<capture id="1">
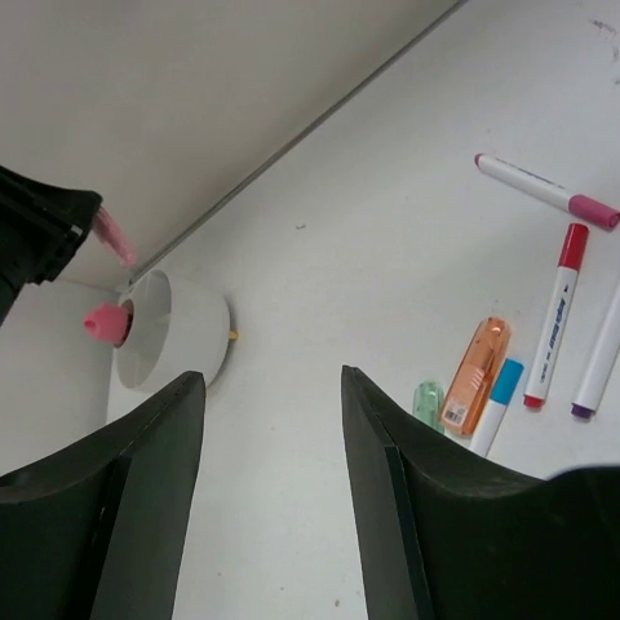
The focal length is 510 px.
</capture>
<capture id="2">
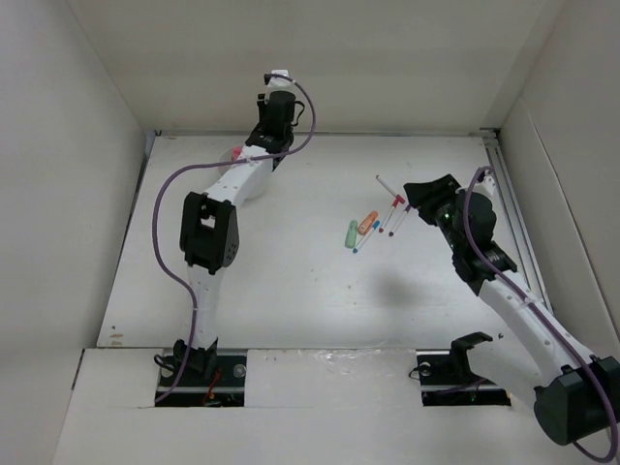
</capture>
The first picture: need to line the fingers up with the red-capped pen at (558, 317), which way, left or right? right
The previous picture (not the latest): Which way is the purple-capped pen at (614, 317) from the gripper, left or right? right
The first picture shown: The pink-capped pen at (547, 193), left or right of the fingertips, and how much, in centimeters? right by 18.4
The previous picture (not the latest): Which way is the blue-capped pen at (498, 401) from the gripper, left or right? right
